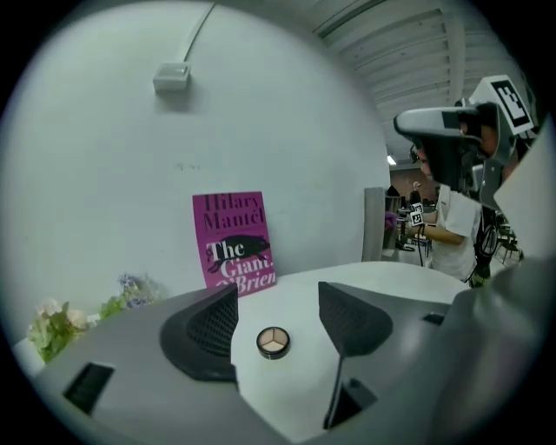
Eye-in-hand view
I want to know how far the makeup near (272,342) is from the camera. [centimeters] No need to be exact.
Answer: 16 centimeters
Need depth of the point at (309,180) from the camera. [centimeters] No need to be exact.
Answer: 48 centimeters
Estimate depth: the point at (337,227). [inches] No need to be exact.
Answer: 24 inches
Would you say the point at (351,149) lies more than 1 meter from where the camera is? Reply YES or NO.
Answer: NO
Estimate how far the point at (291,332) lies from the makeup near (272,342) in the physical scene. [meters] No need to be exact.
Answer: 0.04 meters
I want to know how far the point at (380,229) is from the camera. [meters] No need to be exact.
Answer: 0.70 meters
